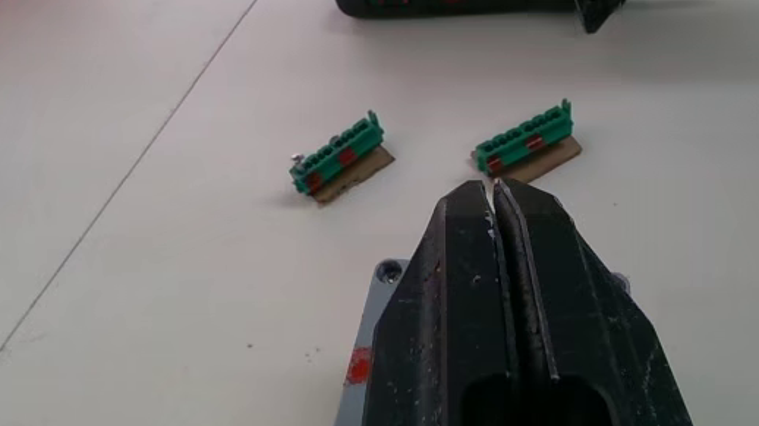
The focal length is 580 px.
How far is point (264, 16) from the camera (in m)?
0.386
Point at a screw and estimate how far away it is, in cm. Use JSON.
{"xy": [390, 265], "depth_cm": 17.0}
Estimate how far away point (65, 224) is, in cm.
28.1
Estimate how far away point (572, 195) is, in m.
0.252
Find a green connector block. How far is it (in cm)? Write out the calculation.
Pixel: (548, 126)
Endpoints: (477, 165), (570, 116)
Size in the image = √((570 - 477)² + (165 - 116)²) = 105 px
Real size ≈ 4.8 cm
Distance = focal length × real size / size in the image = 580 × 4.8 / 105 = 26.5 cm
